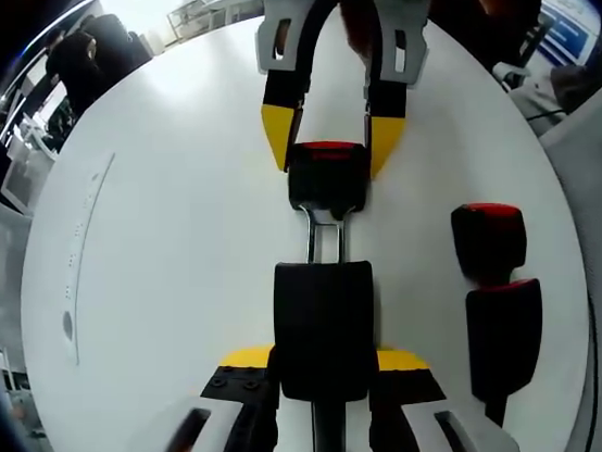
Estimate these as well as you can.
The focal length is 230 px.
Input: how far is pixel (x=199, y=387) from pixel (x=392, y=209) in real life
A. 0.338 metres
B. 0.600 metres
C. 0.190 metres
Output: C. 0.190 metres
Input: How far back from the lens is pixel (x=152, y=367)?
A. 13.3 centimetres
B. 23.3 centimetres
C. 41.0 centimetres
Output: A. 13.3 centimetres
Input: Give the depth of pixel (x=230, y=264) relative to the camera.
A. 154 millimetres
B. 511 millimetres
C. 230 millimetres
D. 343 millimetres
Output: A. 154 millimetres
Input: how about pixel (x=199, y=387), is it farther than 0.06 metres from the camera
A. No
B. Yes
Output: B. Yes
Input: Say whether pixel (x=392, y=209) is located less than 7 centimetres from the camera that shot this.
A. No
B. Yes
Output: A. No
